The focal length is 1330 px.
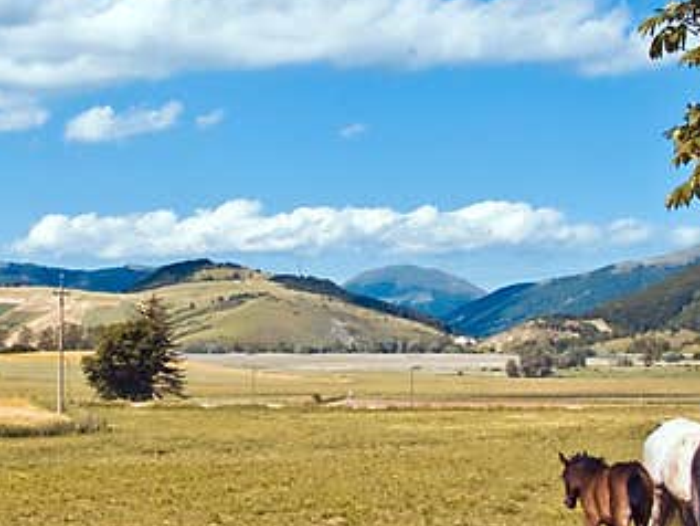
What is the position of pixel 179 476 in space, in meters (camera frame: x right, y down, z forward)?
(-5.37, 6.71, 41.45)

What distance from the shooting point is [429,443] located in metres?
60.7

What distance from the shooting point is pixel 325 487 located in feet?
123

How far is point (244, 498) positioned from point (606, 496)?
59.8 feet

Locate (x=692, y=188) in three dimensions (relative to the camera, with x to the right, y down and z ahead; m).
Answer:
(3.80, -0.83, 15.56)

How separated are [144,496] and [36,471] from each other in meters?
10.3

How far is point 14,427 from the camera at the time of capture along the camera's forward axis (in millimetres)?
67883

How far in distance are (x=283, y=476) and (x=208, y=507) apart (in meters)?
9.94

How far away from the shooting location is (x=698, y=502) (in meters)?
15.1

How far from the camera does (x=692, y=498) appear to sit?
15941 millimetres

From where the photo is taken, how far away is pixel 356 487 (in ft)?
123

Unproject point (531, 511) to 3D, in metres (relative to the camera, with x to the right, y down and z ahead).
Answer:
(4.07, 5.69, 31.07)

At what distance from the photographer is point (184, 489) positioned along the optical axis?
36.7 m

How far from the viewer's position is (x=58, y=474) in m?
42.4

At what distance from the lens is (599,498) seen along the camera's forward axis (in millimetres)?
17417
